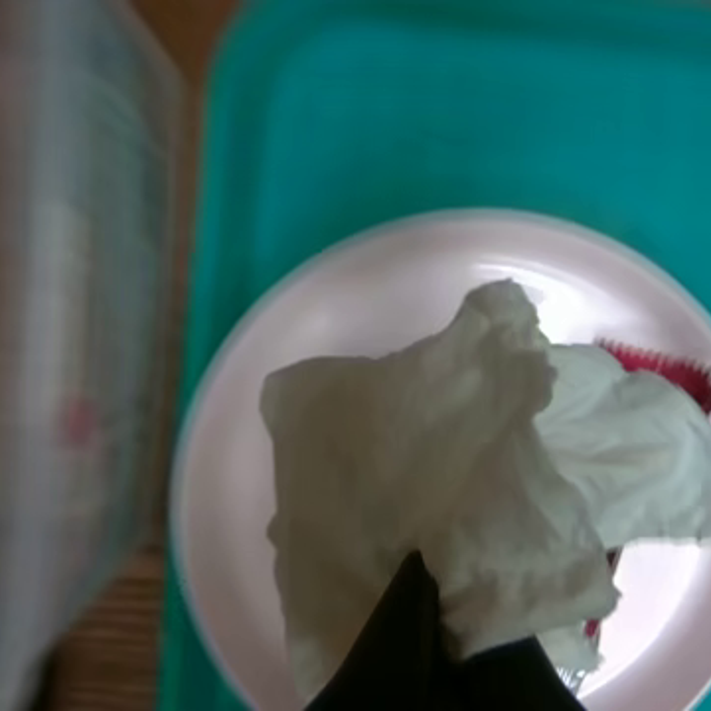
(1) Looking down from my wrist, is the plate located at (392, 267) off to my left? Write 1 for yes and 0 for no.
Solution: 1
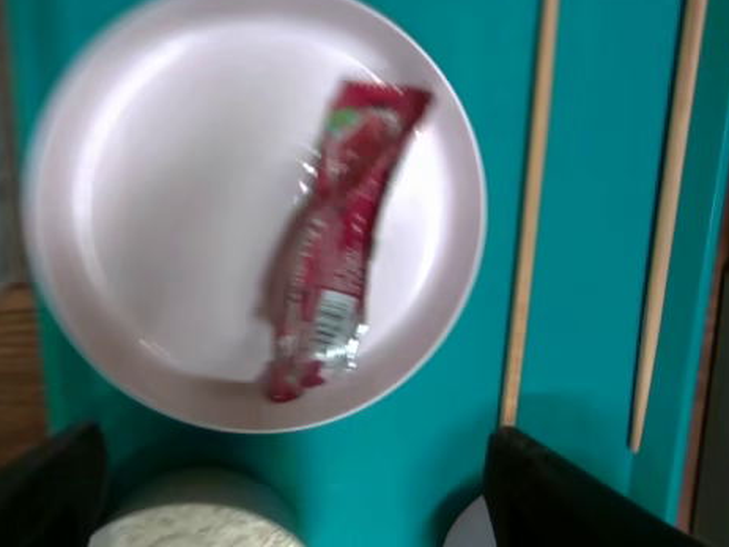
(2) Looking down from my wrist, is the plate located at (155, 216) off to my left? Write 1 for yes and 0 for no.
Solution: 1
